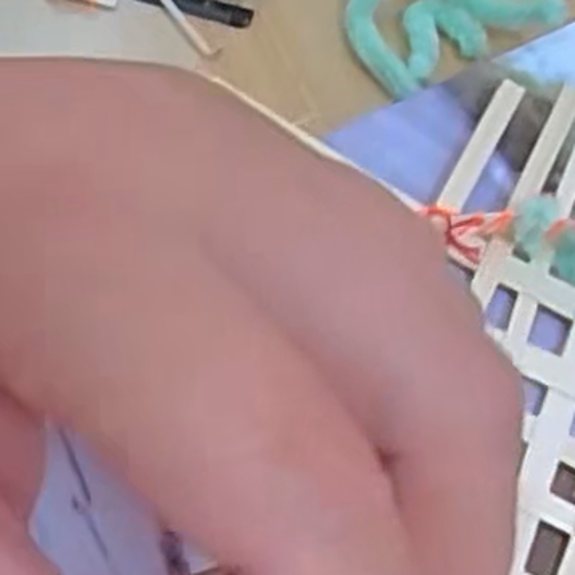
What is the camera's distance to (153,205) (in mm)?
99

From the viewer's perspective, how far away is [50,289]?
9.6 cm

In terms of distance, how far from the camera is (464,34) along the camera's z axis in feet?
0.87

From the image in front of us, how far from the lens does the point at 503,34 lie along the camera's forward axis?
0.26m

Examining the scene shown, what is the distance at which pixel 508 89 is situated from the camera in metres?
0.24

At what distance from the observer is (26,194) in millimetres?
97

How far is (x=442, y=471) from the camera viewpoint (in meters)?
0.11

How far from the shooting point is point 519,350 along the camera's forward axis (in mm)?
219

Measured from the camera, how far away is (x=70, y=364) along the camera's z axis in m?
0.10
